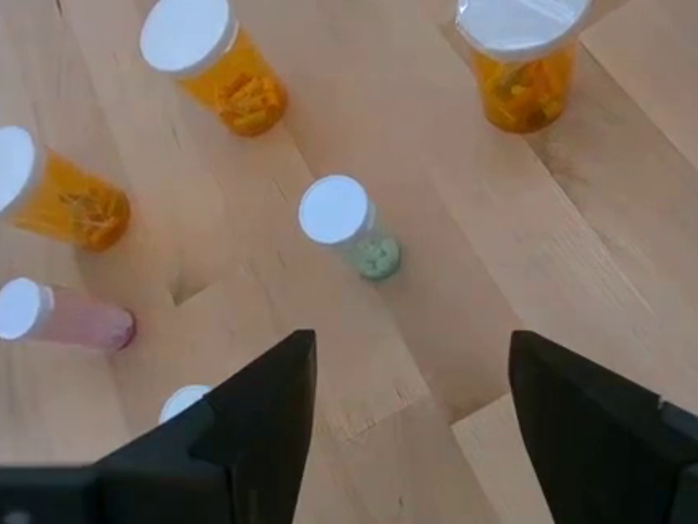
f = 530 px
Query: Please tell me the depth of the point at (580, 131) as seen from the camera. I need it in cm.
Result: 23.0cm
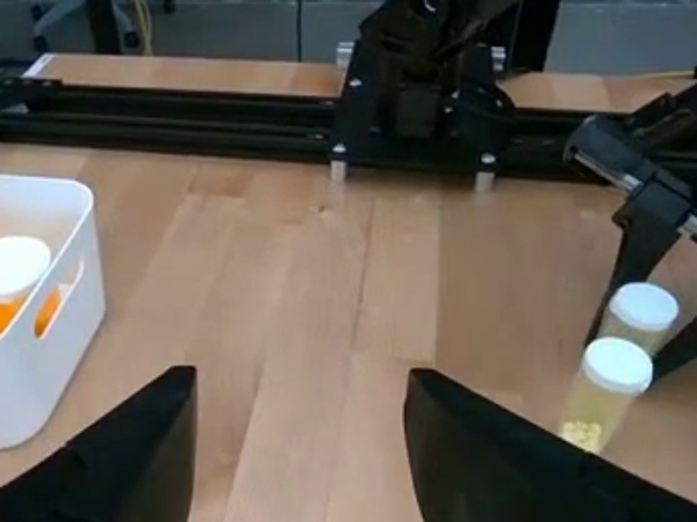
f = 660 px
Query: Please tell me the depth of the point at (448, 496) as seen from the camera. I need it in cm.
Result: 8.9cm
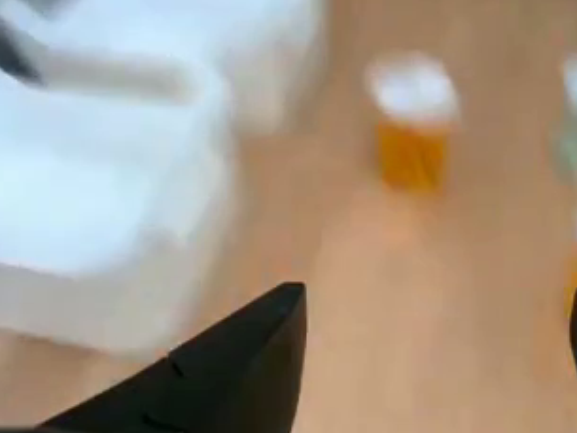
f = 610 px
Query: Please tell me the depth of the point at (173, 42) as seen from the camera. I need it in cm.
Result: 49.4cm
